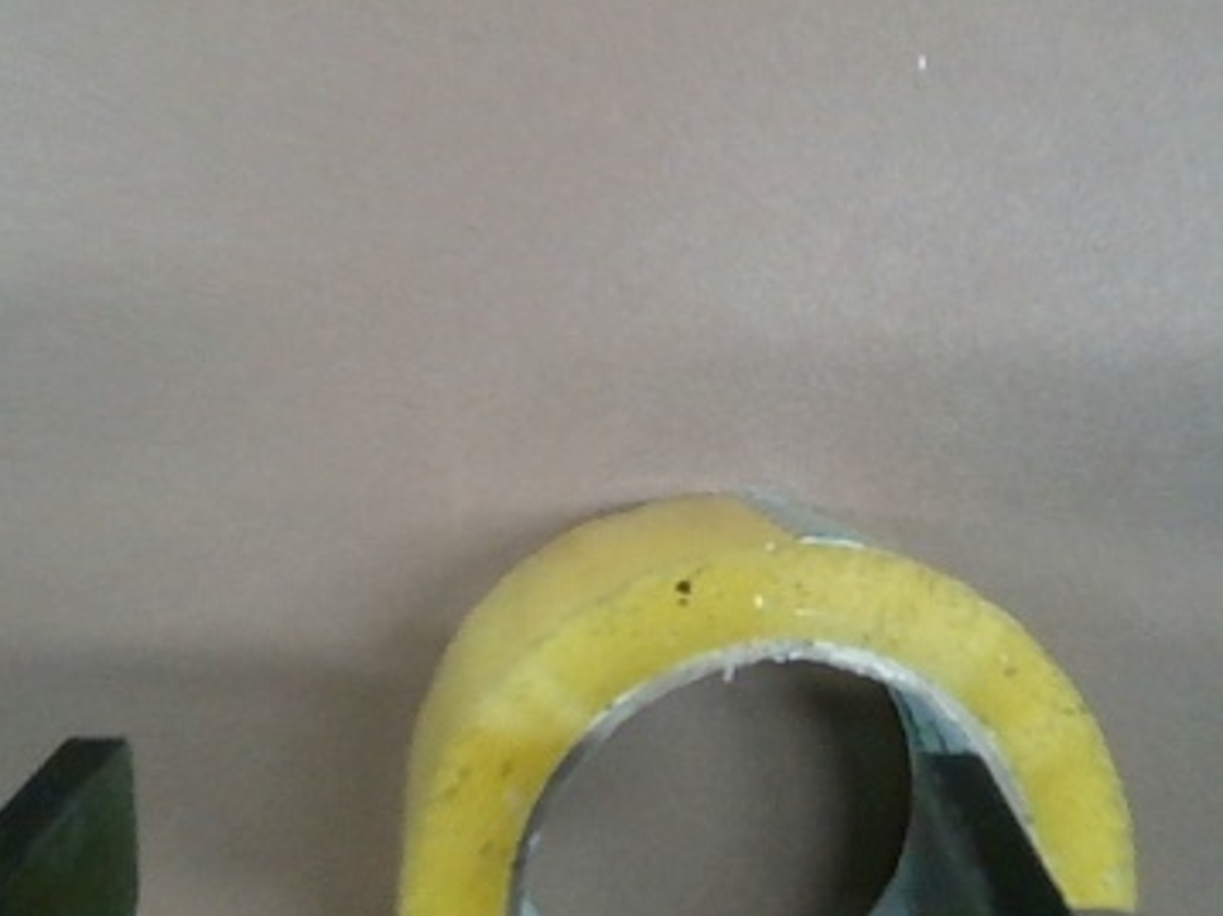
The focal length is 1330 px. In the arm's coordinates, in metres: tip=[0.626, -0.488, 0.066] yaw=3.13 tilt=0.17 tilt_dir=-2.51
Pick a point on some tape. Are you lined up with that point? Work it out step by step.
Tape: pixel (661, 596)
Spot straight below the gripper: (517, 781)
Error right in the picture ≈ 0.020 m
Error up in the picture ≈ 0.025 m
Picture right, in the arm's axes = (cos(yaw), sin(yaw)) = (cos(3.13), sin(3.13)) = (-1.000, 0.012)
Picture up, in the arm's axes = (-sin(yaw), cos(yaw)) = (-0.012, -1.000)
Move = error right × picture right + error up × picture up = 0.020 × (-1.000, 0.012) + 0.025 × (-0.012, -1.000) = (-0.020, -0.025) m
New position = tip + move = (0.626, -0.488) + (-0.020, -0.025) = (0.606, -0.513) m
Length of the move = √((-0.020)² + (-0.025)²) = 0.032 m
Lined up (within 0.02 m)? 0.032 ≥ 0.02, so no
